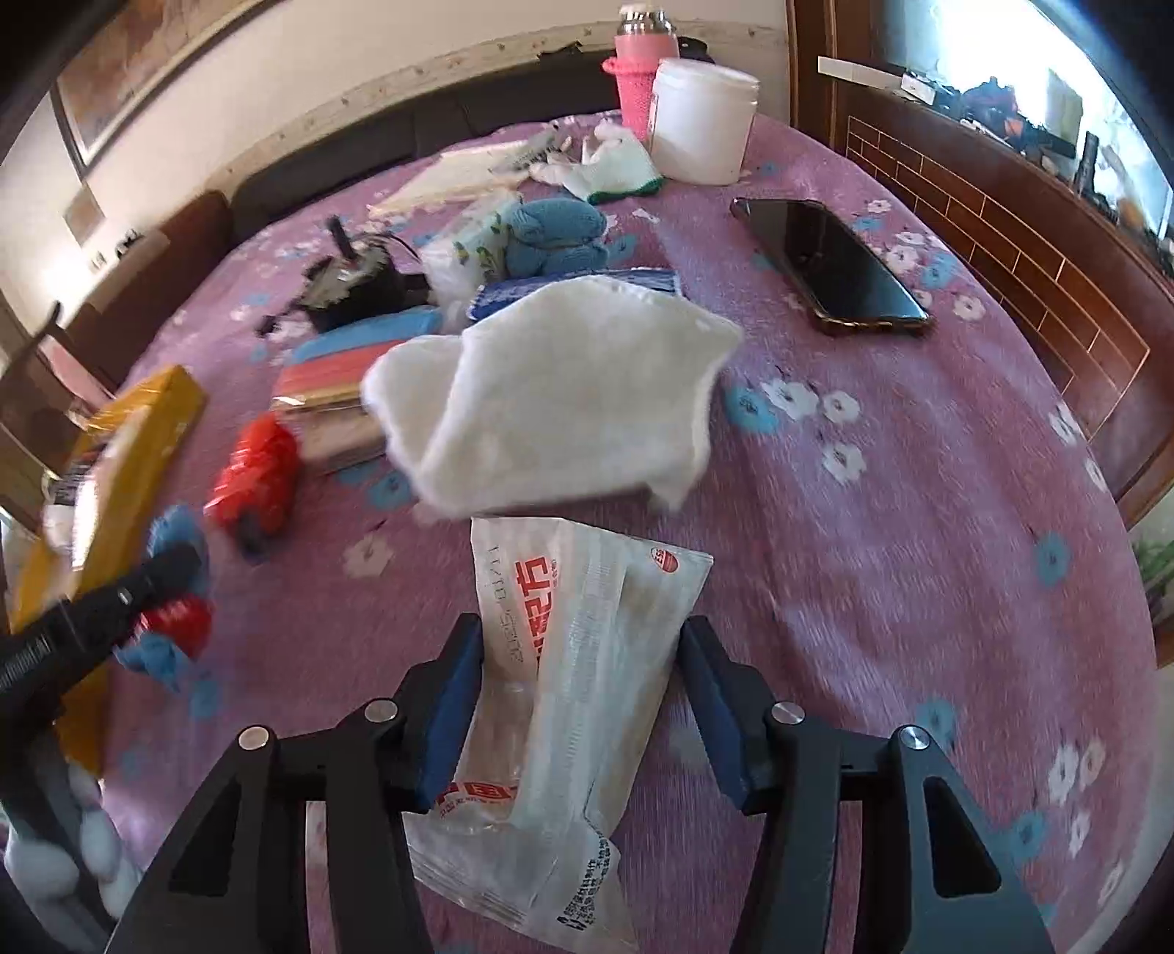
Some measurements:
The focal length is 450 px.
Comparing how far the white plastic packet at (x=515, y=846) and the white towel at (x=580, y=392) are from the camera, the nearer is the white plastic packet.
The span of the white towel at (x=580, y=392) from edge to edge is 6.1cm.
